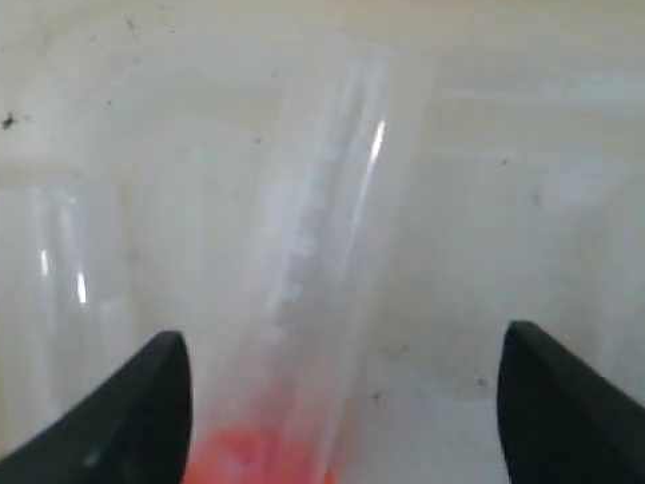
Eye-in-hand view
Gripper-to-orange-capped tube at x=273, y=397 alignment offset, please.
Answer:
Left by 1.5cm, down by 2.0cm
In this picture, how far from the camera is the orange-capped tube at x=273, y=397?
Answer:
About 14.5cm
